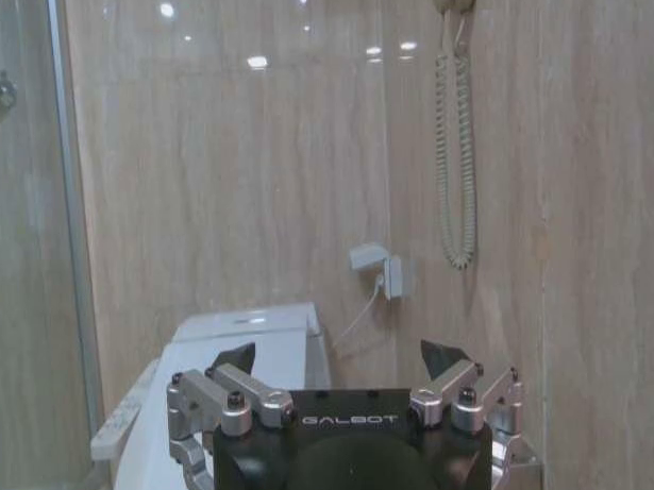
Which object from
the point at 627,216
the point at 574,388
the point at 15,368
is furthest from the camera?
the point at 15,368

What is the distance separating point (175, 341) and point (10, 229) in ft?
1.92

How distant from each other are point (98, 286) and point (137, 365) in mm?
252

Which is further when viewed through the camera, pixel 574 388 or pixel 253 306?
pixel 253 306

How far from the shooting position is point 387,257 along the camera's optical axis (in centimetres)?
109.0

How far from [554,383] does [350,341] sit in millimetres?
883

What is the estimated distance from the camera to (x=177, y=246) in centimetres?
119.6

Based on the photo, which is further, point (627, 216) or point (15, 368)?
point (15, 368)

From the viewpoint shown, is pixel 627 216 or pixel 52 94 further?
pixel 52 94

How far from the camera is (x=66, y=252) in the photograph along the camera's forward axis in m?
1.14

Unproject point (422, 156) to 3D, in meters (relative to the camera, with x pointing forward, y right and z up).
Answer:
(0.800, 0.221, 0.155)

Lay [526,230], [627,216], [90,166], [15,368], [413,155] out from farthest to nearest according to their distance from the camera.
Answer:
[90,166] > [15,368] > [413,155] > [526,230] > [627,216]

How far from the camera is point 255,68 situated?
116.4cm

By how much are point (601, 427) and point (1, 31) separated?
5.043 ft

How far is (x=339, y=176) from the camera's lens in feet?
3.96

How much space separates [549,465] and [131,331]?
1259 millimetres

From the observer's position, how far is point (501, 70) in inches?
18.05

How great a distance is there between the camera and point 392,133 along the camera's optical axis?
1.09 m

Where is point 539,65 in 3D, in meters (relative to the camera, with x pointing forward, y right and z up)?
(0.382, 0.238, 0.151)

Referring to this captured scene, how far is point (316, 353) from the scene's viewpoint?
1.00 meters

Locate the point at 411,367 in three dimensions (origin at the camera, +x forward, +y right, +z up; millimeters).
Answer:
(1002, 244, -269)

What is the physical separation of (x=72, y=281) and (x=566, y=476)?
4.547 feet

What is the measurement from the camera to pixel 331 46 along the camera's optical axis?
1.17 meters
